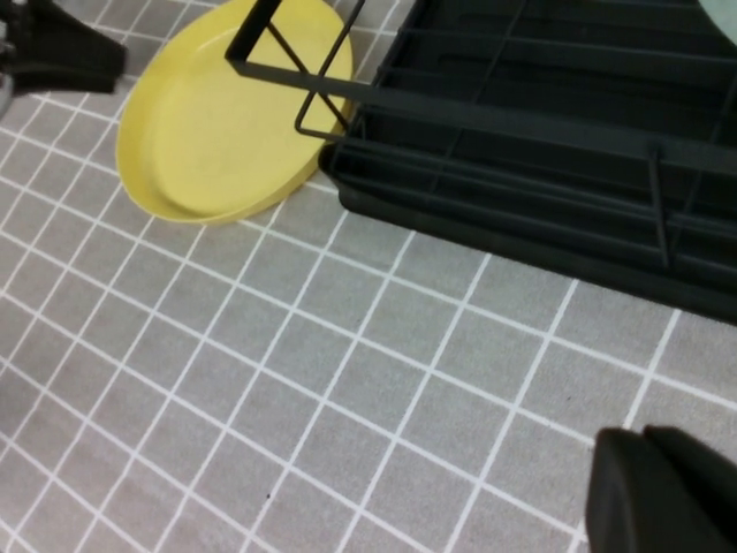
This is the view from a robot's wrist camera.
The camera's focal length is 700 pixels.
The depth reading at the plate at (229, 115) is 48.7cm.
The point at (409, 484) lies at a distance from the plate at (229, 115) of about 28.6cm.
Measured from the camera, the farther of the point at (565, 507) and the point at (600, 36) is the point at (600, 36).
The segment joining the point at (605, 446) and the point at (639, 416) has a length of 21.6cm.
